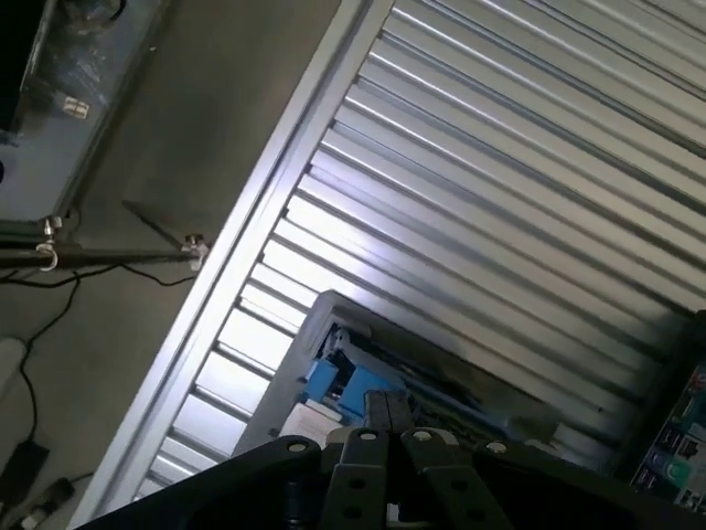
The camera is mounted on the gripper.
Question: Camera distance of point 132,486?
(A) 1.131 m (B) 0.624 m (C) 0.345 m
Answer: C

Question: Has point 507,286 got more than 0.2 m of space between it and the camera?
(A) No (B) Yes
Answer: B

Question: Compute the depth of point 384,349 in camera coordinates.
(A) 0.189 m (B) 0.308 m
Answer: B

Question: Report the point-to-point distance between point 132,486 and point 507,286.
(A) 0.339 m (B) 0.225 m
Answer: A

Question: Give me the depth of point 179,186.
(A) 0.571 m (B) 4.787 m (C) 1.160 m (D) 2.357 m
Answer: C

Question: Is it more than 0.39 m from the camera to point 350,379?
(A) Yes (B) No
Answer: B

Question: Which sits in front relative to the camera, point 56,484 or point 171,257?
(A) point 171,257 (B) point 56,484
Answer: A

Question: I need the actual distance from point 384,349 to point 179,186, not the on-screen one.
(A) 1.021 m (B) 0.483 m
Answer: A

